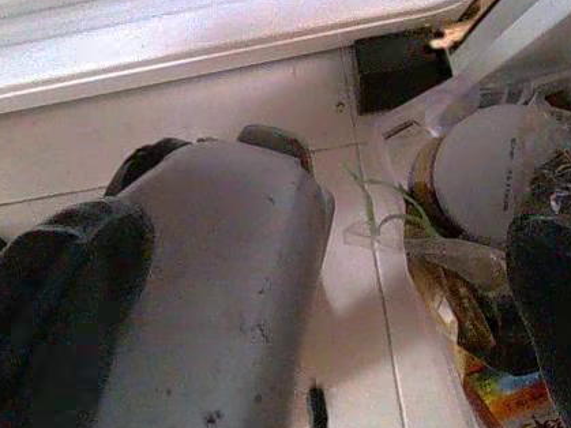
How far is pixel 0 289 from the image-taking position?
66 millimetres

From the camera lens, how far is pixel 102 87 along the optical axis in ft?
1.641

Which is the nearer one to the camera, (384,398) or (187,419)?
(187,419)

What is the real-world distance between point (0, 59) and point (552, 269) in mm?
464

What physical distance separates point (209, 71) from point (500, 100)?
0.285 metres

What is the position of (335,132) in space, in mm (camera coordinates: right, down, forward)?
(50, -80, 537)

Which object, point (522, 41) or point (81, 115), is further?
point (81, 115)

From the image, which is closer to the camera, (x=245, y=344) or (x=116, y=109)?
(x=245, y=344)

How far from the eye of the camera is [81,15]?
41.9 cm

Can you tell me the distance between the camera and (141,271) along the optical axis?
0.093m

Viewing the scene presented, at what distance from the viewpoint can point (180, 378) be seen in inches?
3.87

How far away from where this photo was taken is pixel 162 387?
97 millimetres

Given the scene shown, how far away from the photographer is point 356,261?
1.828ft

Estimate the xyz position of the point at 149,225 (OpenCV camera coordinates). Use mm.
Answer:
(-24, 2, 97)

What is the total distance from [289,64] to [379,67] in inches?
3.44

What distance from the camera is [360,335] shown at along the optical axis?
56.3 cm

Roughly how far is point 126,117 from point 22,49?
12.1 centimetres
